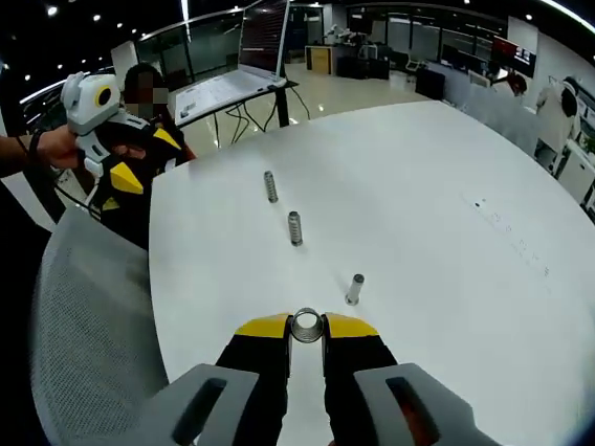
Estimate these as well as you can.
By my estimate, the point at (120, 287) is 25.0cm from the camera.
As the crow flies, the point at (448, 83) to the point at (252, 104) is 362.2cm.
The distance of the point at (367, 283) from the point at (180, 135) is about 108.9cm.
In this photo, of the point at (180, 135) and the point at (291, 221), the more distant one is the point at (180, 135).
The camera sees the point at (309, 257) at a depth of 29.8cm.
From where the picture was taken, the point at (367, 283) is about 26.4cm away.
In this image, the depth of the point at (252, 104) is roughly 310.7cm.
